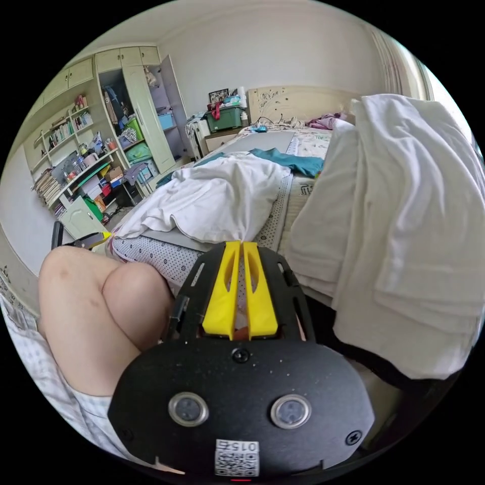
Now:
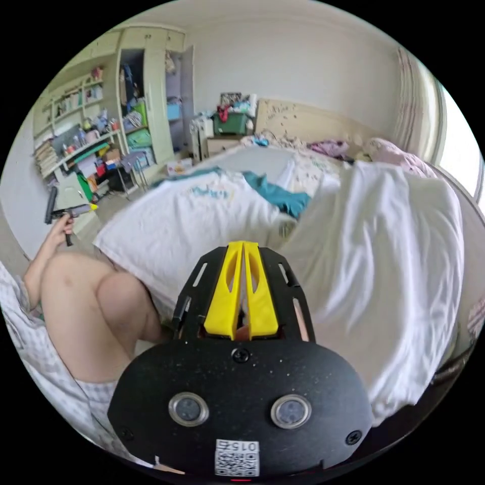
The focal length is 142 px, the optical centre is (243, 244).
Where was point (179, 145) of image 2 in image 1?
[179, 152]
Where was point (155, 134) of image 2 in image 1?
[153, 145]
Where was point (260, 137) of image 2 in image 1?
[258, 125]
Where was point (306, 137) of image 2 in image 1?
[303, 116]
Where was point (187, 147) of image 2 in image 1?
[187, 152]
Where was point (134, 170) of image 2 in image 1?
[139, 183]
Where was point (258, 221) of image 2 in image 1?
[276, 186]
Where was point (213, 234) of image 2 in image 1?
[228, 204]
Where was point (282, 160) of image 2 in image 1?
[284, 138]
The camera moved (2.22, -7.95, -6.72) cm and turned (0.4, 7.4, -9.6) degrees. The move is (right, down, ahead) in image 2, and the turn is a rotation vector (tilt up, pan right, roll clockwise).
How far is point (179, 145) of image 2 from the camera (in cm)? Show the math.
Same point in image 1: (179, 152)
Lens distortion: too large to triangulate
Depth ≈ 242.6 cm
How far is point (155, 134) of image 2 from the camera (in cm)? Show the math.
Same point in image 1: (153, 145)
Lens distortion: too large to triangulate
Depth ≈ 165.2 cm
